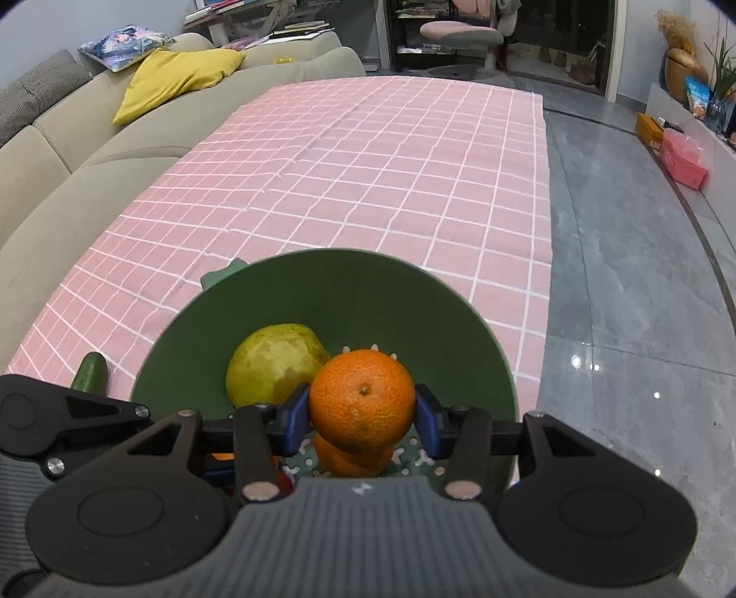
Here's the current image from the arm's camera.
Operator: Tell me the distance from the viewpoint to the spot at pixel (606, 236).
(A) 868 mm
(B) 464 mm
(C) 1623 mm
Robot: A
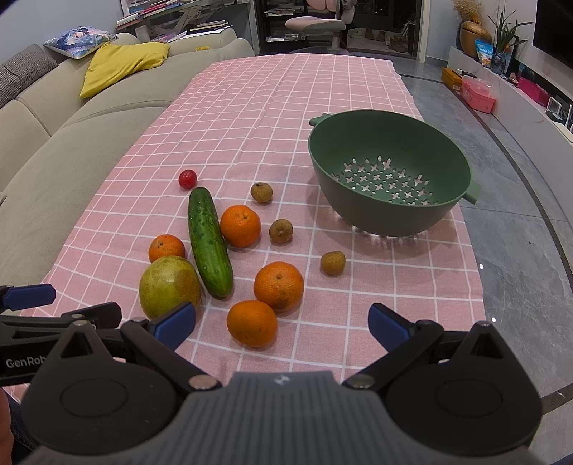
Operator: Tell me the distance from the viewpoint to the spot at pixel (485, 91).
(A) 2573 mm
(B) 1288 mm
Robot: B
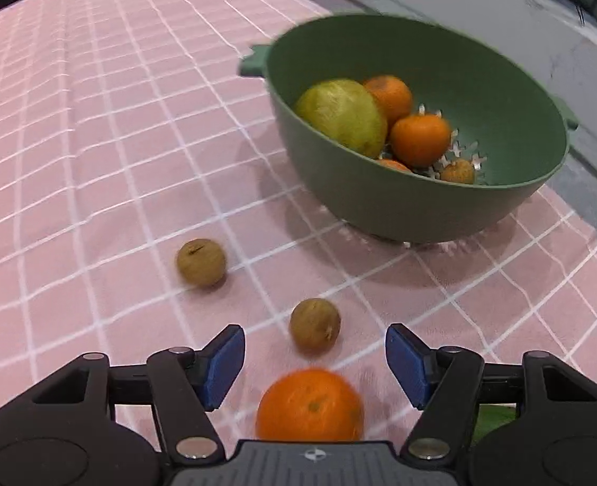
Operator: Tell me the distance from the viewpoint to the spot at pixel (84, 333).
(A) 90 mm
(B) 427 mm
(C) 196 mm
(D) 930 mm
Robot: C
